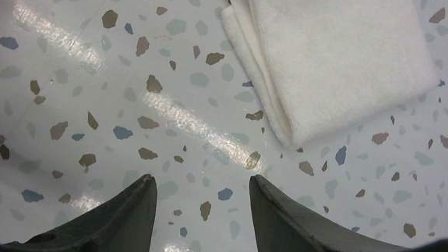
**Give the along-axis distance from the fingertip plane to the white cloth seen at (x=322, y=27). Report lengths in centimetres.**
~20.5 cm

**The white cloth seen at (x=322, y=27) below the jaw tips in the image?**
no

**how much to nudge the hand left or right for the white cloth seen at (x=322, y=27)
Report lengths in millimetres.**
119 mm to the right

